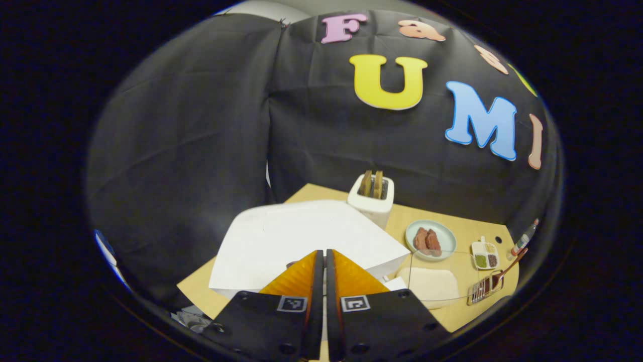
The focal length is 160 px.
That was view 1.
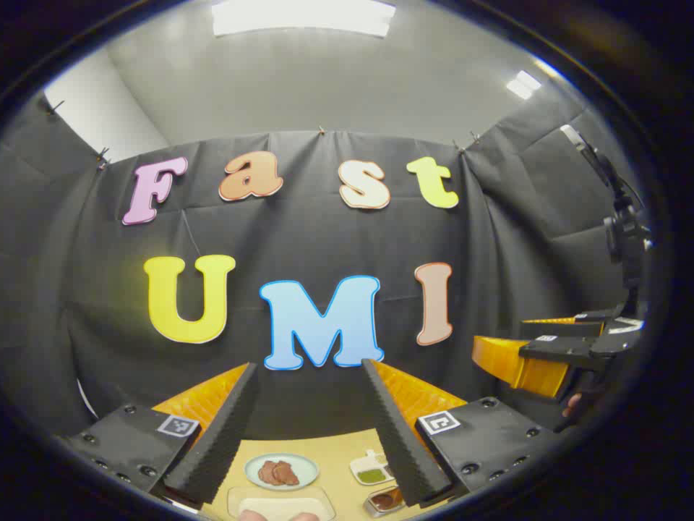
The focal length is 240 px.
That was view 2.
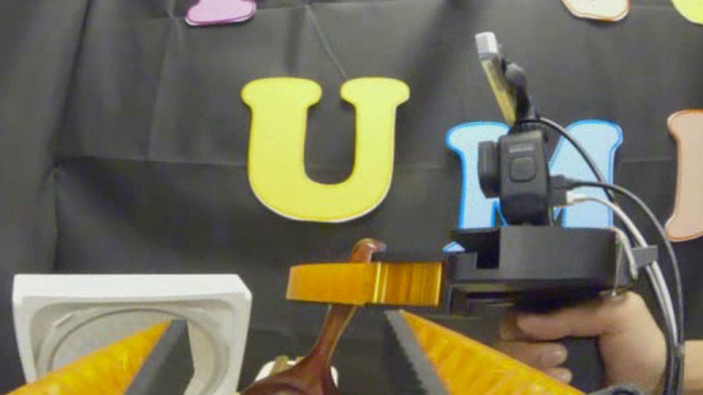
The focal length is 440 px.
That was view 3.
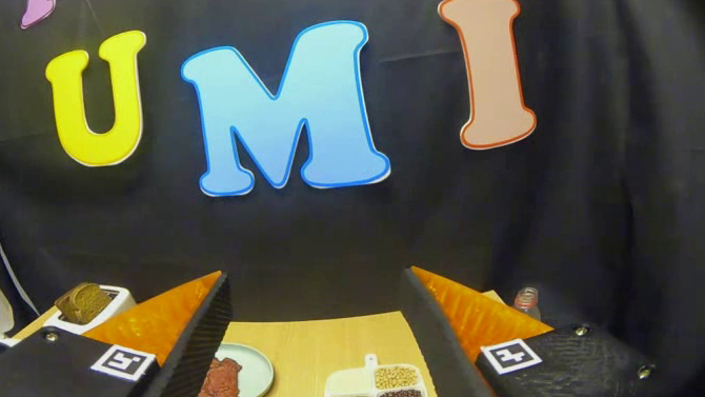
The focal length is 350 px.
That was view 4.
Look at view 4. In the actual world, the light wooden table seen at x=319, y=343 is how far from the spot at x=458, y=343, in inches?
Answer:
22.6 inches
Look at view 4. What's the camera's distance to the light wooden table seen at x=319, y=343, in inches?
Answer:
23.3 inches
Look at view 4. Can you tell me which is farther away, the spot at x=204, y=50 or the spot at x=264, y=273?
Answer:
the spot at x=264, y=273
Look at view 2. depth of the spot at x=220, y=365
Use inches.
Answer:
21.2 inches
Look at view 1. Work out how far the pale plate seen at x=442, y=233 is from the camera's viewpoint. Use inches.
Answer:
18.7 inches
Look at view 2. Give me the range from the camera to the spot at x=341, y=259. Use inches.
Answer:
25.0 inches
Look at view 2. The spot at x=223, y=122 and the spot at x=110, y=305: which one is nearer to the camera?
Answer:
the spot at x=110, y=305
